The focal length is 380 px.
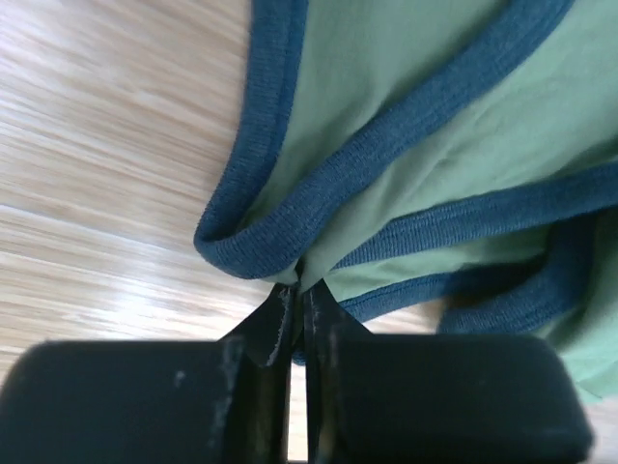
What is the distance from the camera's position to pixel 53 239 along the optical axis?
0.120 metres

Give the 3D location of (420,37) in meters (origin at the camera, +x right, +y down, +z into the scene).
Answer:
(0.032, -0.057, 0.110)

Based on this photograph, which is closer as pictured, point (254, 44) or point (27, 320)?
point (254, 44)

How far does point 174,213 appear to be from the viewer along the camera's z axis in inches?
4.92

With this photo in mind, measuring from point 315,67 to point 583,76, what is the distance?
0.094m

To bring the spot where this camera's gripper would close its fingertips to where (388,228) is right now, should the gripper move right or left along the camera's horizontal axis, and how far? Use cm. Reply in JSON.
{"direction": "right", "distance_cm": 3.3}

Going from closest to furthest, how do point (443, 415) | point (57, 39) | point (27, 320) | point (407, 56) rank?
point (443, 415) < point (57, 39) < point (407, 56) < point (27, 320)

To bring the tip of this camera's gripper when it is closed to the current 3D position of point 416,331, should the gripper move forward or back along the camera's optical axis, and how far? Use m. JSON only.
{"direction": "forward", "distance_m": 0.040}

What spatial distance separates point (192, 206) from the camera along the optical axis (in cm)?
12.5

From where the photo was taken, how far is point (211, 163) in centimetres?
11.8

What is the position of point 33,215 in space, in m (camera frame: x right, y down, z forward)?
(-0.084, -0.006, 0.114)

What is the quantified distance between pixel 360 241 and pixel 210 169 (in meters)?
0.058

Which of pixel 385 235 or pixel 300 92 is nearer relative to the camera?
pixel 300 92

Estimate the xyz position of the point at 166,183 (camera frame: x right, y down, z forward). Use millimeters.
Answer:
(-45, -16, 119)

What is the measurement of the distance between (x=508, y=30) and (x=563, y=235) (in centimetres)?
8.9

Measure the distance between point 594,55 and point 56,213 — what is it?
0.180 m

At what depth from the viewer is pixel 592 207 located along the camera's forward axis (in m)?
0.144

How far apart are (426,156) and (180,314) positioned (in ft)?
0.361

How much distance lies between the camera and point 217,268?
128mm

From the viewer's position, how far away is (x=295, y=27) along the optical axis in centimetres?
10.1

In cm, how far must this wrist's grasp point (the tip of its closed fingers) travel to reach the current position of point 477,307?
7.2

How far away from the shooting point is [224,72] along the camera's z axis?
0.105 meters

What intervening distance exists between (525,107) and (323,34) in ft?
0.252

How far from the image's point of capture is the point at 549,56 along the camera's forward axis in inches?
4.78

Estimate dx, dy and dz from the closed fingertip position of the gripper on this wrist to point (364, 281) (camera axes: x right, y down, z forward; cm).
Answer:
(2.6, 0.2, 0.9)

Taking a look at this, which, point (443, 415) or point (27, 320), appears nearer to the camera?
point (443, 415)

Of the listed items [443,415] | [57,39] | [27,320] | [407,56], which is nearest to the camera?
[443,415]
